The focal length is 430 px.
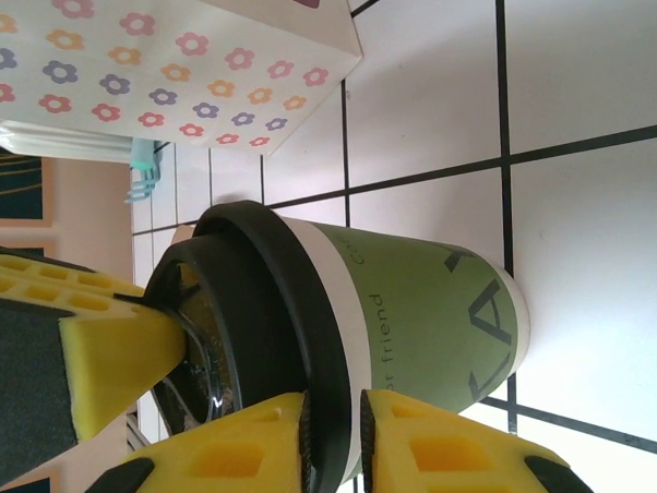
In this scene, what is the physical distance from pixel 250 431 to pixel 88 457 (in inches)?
30.26

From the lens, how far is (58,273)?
0.14 metres

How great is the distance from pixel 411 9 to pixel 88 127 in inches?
7.30

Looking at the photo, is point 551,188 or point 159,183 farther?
point 159,183

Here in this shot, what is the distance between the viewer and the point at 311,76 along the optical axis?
9.57 inches

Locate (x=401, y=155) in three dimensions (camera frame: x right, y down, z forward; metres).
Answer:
(0.037, -0.046, 0.219)

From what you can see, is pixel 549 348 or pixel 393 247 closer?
pixel 393 247

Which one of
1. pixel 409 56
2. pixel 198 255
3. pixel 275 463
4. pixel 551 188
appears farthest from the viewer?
pixel 409 56

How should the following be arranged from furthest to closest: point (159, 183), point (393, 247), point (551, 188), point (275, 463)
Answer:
point (159, 183) → point (551, 188) → point (393, 247) → point (275, 463)

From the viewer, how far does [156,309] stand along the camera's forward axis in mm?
133

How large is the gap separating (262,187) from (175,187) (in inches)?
7.97

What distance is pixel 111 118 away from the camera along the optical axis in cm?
24.1

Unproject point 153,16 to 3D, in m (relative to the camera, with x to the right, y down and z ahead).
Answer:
(-0.074, -0.097, 0.182)

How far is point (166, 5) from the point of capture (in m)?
0.18

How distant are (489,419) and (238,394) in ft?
0.44

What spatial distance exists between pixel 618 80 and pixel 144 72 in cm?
20.3

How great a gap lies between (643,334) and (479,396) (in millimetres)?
56

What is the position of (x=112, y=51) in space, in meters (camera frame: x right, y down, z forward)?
(-0.099, -0.089, 0.197)

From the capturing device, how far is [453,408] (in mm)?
130

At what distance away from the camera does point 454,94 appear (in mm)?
193

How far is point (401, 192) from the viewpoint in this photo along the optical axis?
22.0cm

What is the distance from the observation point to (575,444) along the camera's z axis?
0.504ft

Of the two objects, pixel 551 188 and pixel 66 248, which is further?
pixel 66 248
